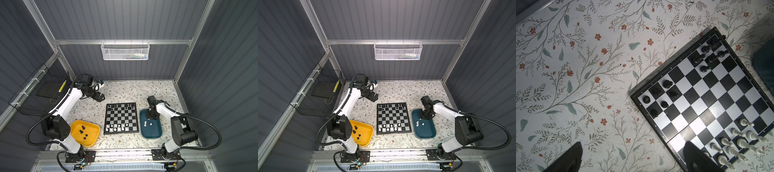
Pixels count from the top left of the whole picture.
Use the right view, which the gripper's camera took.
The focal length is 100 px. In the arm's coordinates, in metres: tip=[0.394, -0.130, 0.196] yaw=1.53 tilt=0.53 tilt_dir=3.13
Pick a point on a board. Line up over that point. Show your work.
Board: pixel (693, 94)
Spot straight below the gripper: (633, 113)
Error right in the image: about 0.152 m
Error up in the image: about 0.046 m
Image right, in the arm's axes = (cos(yaw), sin(yaw)) = (cos(1.53), sin(1.53)) = (0.041, 0.999)
Image up, in the arm's axes = (-sin(yaw), cos(yaw)) = (-0.999, 0.041)
Move = error right * image right + error up * image up = 0.152 * (0.041, 0.999) + 0.046 * (-0.999, 0.041) = (-0.040, 0.154) m
Goal = tip + move = (0.394, -0.130) + (-0.040, 0.154) = (0.354, 0.024) m
Distance to move = sqrt((-0.040)^2 + 0.154^2) = 0.159 m
Lined up before the move (within 0.02 m)? 0.159 >= 0.02, so no
